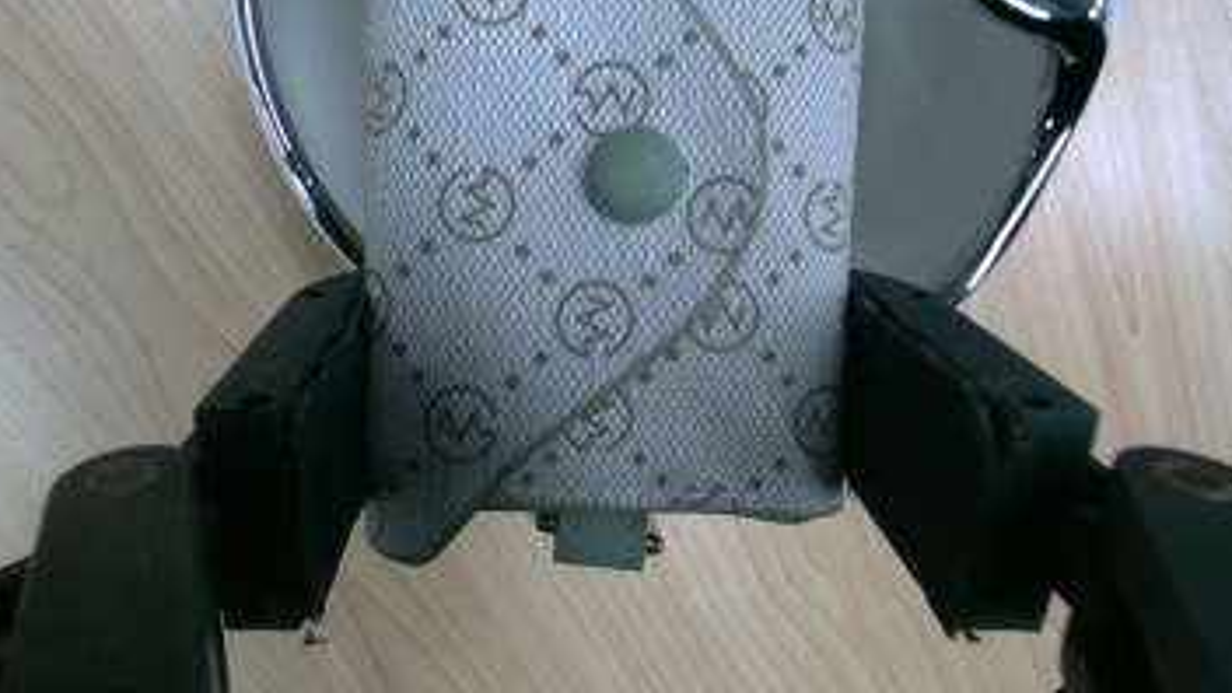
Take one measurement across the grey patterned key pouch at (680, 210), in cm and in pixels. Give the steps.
True size ≈ 5.2 cm
Edges: (372, 210), (848, 210)
Size in the image = 848 - 372 = 476 px
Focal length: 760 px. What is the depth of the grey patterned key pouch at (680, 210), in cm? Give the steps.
Depth = focal length · true size / size in the image = 760 · 5.2 / 476 = 8.3 cm
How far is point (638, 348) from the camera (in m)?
0.080
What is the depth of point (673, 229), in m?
0.080
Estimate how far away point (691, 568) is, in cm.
24.4
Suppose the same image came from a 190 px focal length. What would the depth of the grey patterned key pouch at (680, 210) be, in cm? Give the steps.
Depth = focal length · true size / size in the image = 190 · 5.2 / 476 = 2.1 cm
